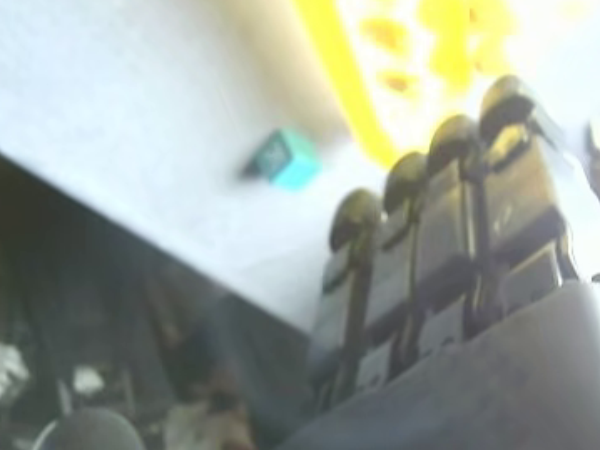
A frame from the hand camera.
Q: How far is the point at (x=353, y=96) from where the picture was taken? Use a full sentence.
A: The point at (x=353, y=96) lies at roughly 26.0 cm from the camera.
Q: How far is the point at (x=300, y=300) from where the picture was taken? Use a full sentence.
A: The point at (x=300, y=300) lies at roughly 42.4 cm from the camera.
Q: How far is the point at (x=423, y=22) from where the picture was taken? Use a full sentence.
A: The point at (x=423, y=22) lies at roughly 21.6 cm from the camera.
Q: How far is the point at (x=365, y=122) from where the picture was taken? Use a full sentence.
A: The point at (x=365, y=122) lies at roughly 26.8 cm from the camera.
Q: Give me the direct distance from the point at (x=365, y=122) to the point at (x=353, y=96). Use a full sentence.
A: Taking depth into account, the point at (x=365, y=122) and the point at (x=353, y=96) are 1.5 cm apart.
